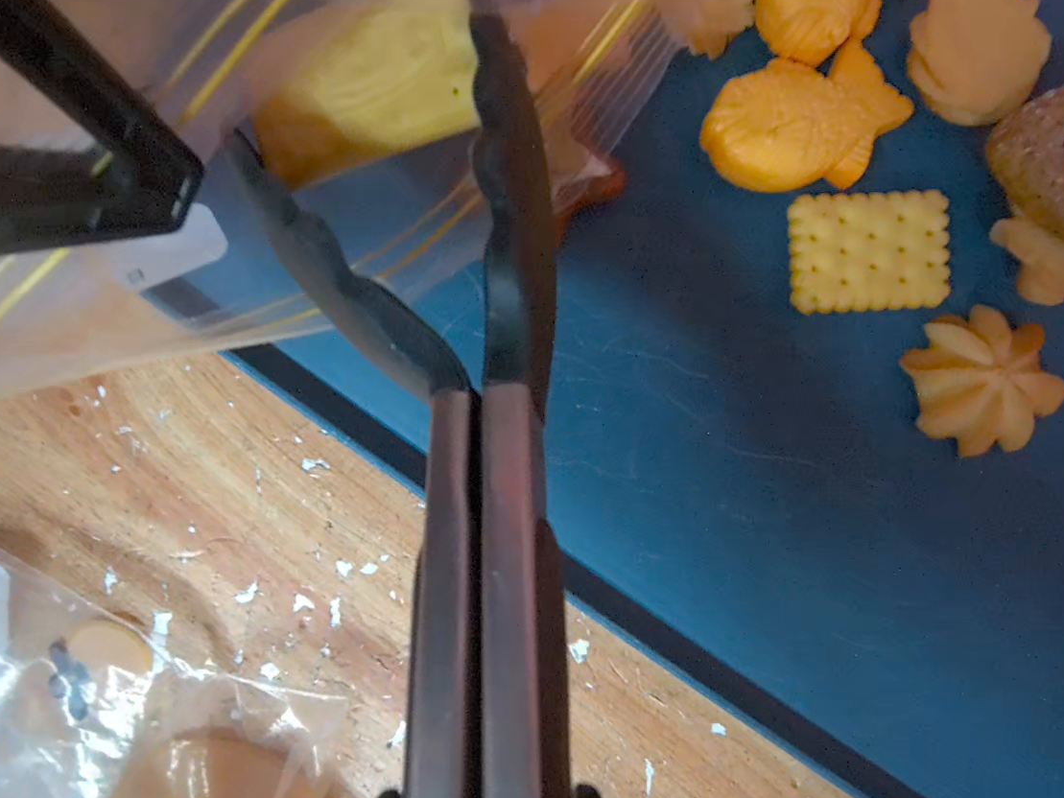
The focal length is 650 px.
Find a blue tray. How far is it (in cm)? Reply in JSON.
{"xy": [1018, 635], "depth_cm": 20.4}
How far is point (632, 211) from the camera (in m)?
0.20
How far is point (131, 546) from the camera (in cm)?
21.0
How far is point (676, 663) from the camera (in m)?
0.20
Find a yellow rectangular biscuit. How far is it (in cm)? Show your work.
Position in the image: (870, 244)
Edges: (790, 255), (947, 248)
Apparent span = sqrt((947 - 790)^2 + (255 - 248)^2) = 157 px
Real span ≈ 4.8 cm
Depth = focal length * real span / apparent span = 650 * 4.8 / 157 = 19.9 cm
